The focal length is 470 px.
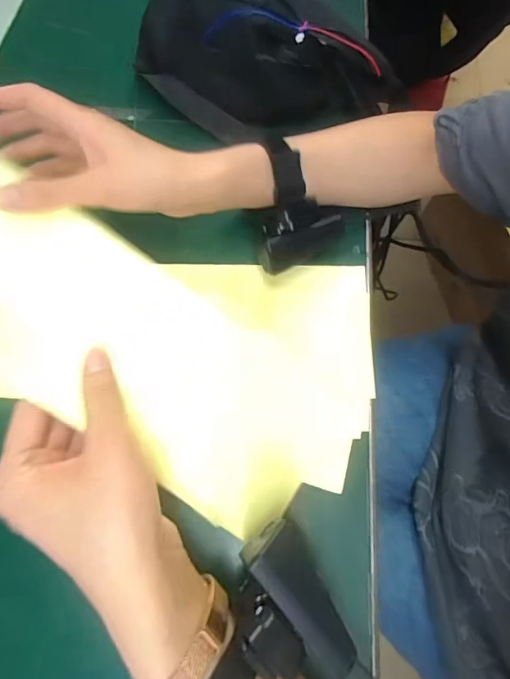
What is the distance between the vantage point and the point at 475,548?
429 mm

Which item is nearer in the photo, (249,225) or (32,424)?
(32,424)

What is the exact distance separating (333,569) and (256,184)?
259mm

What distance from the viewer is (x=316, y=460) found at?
1.186 feet

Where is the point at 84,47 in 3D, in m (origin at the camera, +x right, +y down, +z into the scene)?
(-0.191, -0.330, 0.475)

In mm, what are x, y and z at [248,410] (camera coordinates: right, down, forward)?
(-2, 40, 358)

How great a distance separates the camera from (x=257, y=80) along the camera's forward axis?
39.4cm

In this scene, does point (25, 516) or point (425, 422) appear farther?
point (425, 422)

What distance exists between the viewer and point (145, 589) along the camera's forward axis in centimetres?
26.6

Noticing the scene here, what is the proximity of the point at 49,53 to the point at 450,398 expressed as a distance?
21.97 inches

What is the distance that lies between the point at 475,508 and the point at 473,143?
302 millimetres

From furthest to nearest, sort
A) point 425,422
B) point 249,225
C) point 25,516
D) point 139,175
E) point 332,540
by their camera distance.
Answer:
point 425,422 > point 249,225 > point 332,540 > point 139,175 > point 25,516

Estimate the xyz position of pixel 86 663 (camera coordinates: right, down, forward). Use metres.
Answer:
(-0.102, 0.187, 0.363)

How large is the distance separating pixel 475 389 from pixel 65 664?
0.375m

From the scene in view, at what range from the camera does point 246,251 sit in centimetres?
40.3

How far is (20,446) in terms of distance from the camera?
291 mm

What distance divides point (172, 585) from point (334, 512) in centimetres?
12.4

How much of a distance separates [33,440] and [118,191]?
154 millimetres

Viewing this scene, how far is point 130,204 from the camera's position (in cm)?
31.4

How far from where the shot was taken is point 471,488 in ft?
1.447

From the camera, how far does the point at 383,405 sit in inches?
19.89

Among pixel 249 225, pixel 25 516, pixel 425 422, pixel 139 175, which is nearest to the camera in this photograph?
pixel 25 516
